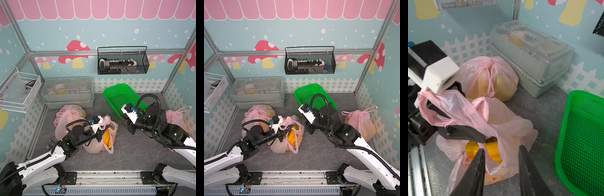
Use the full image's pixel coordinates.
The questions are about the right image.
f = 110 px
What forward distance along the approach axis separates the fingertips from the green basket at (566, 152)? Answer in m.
It's 0.223 metres.
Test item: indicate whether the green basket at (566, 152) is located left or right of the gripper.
The green basket at (566, 152)? right.
